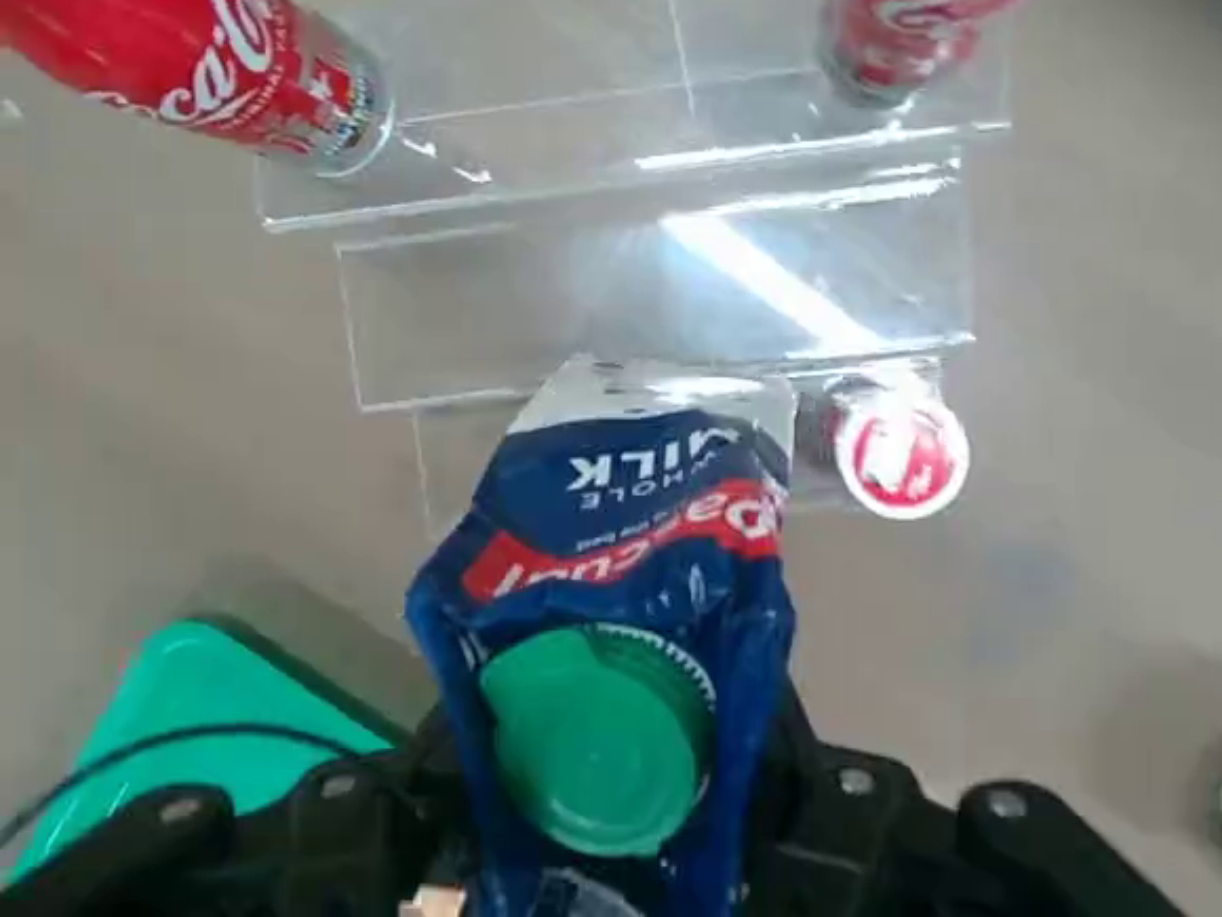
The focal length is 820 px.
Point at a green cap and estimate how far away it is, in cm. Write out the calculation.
Location: (601, 707)
Edges: (597, 627), (597, 854)
Size in the image = 854 - 627 = 227 px
Actual size ≈ 2.9 cm
Depth = focal length * actual size / size in the image = 820 * 2.9 / 227 = 10.5 cm
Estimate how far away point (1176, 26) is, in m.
0.420
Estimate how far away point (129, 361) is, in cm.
48.4
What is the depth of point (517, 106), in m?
0.306
